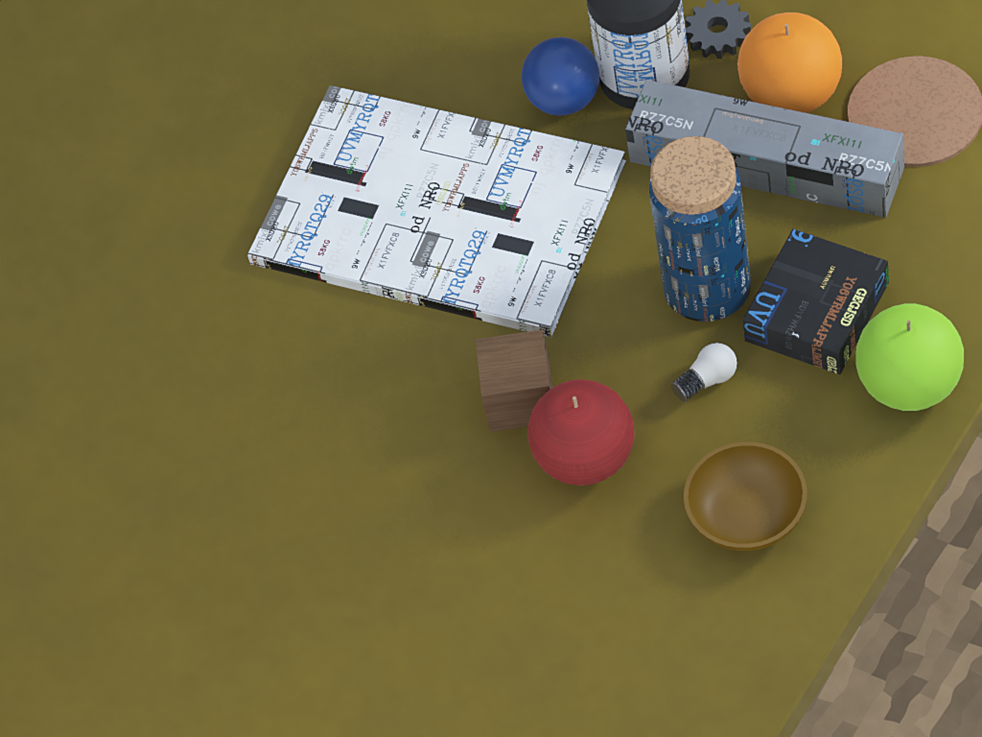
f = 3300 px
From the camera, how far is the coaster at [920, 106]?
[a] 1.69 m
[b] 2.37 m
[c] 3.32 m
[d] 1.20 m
b
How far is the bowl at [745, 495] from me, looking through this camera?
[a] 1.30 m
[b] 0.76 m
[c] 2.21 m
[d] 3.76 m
c
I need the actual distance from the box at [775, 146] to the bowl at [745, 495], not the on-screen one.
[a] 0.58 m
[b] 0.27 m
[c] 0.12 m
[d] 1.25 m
b
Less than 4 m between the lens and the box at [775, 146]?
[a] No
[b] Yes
b
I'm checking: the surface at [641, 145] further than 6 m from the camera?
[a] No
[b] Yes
a
